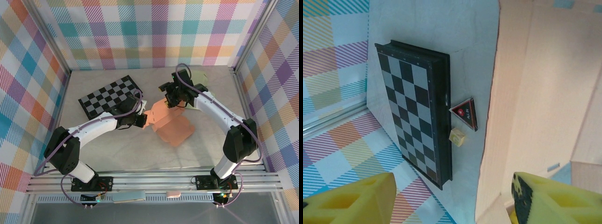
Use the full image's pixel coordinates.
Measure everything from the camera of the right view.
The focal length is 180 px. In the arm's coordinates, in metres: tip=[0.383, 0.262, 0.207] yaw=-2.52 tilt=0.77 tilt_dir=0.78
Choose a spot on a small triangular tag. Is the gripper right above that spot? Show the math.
Small triangular tag: pixel (464, 113)
Spot straight below the gripper: (567, 76)
Error right in the picture ≈ -0.142 m
Error up in the picture ≈ -0.107 m
Picture right, in the arm's axes = (cos(yaw), sin(yaw)) = (cos(-2.52), sin(-2.52)) = (-0.813, -0.582)
Picture up, in the arm's axes = (-sin(yaw), cos(yaw)) = (0.582, -0.813)
Move = error right × picture right + error up × picture up = -0.142 × (-0.813, -0.582) + (-0.107) × (0.582, -0.813) = (0.053, 0.170) m
Goal = tip + move = (0.383, 0.262) + (0.053, 0.170) = (0.436, 0.432) m
Distance to move = √(0.053² + 0.170²) = 0.178 m
Lined up (within 0.02 m)? 0.178 ≥ 0.02, so no
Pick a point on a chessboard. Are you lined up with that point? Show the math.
Chessboard: pixel (415, 112)
Spot straight below the gripper: (567, 76)
Error right in the picture ≈ -0.252 m
Error up in the picture ≈ -0.135 m
Picture right, in the arm's axes = (cos(yaw), sin(yaw)) = (cos(-2.52), sin(-2.52)) = (-0.813, -0.582)
Picture up, in the arm's axes = (-sin(yaw), cos(yaw)) = (0.582, -0.813)
Move = error right × picture right + error up × picture up = -0.252 × (-0.813, -0.582) + (-0.135) × (0.582, -0.813) = (0.126, 0.256) m
Goal = tip + move = (0.383, 0.262) + (0.126, 0.256) = (0.509, 0.518) m
Distance to move = √(0.126² + 0.256²) = 0.285 m
Lined up (within 0.02 m)? 0.285 ≥ 0.02, so no
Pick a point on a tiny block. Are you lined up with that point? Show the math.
Tiny block: pixel (457, 136)
Spot straight below the gripper: (567, 76)
Error right in the picture ≈ -0.154 m
Error up in the picture ≈ -0.167 m
Picture right, in the arm's axes = (cos(yaw), sin(yaw)) = (cos(-2.52), sin(-2.52)) = (-0.813, -0.582)
Picture up, in the arm's axes = (-sin(yaw), cos(yaw)) = (0.582, -0.813)
Move = error right × picture right + error up × picture up = -0.154 × (-0.813, -0.582) + (-0.167) × (0.582, -0.813) = (0.028, 0.225) m
Goal = tip + move = (0.383, 0.262) + (0.028, 0.225) = (0.411, 0.487) m
Distance to move = √(0.028² + 0.225²) = 0.227 m
Lined up (within 0.02 m)? 0.227 ≥ 0.02, so no
